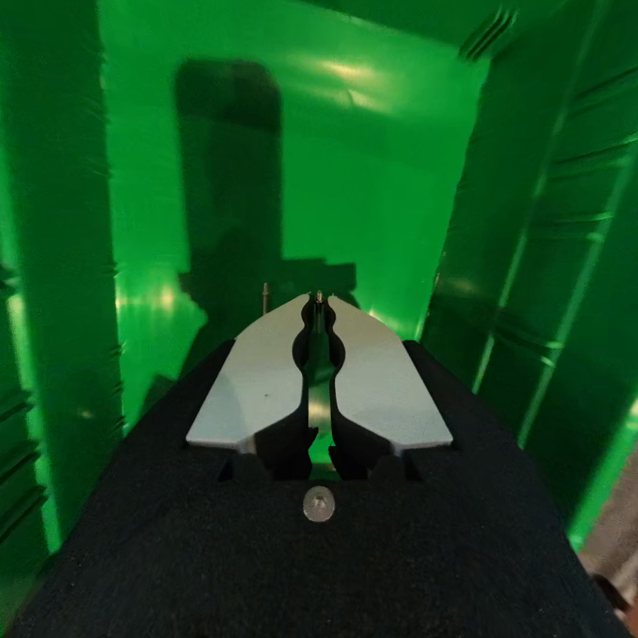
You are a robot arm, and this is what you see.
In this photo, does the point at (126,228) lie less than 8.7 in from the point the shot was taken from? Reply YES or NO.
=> YES
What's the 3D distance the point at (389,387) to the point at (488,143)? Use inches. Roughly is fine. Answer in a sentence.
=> They're about 6 in apart.
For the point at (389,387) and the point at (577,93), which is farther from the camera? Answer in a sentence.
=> My answer is the point at (577,93).
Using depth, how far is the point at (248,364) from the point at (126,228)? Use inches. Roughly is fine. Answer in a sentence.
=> I'd say 4 in.
